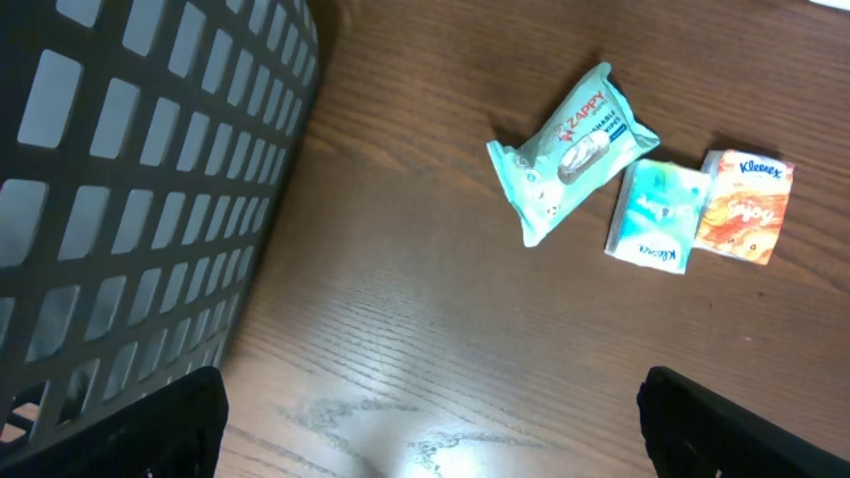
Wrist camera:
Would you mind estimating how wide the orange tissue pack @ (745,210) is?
5.0 cm

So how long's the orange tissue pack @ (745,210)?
7.2 cm

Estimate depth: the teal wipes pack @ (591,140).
29.6 cm

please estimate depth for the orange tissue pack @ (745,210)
29.7 cm

